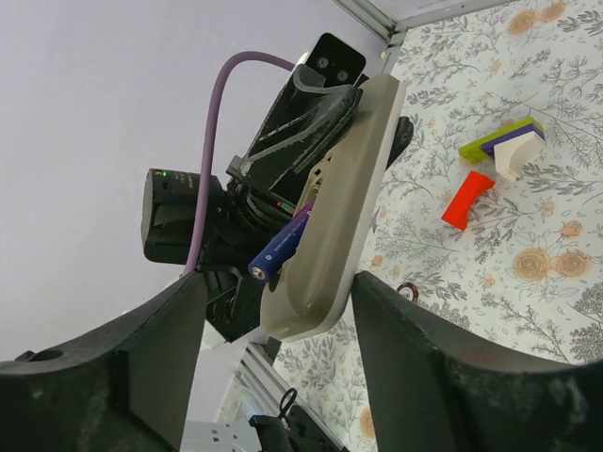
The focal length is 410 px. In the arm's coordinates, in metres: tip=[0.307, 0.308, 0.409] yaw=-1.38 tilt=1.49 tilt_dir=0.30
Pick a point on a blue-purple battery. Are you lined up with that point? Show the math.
Blue-purple battery: pixel (267, 263)
Spot straight below the gripper: (286, 283)
Gap right in the picture ≈ -0.009 m
Gap up in the picture ≈ 0.011 m
Picture right, in the arm's axes = (cos(yaw), sin(yaw)) = (cos(-1.38), sin(-1.38)) = (0.190, -0.982)
Picture up, in the arm's axes = (-sin(yaw), cos(yaw)) = (0.982, 0.190)
Move = gap right × picture right + gap up × picture up = -0.009 × (0.190, -0.982) + 0.011 × (0.982, 0.190) = (0.009, 0.011) m
Goal = tip + move = (0.307, 0.308) + (0.009, 0.011) = (0.316, 0.319) m
Length of the move = √(0.009² + 0.011²) = 0.014 m
Lined up (within 0.02 m)? 0.014 < 0.02, so yes
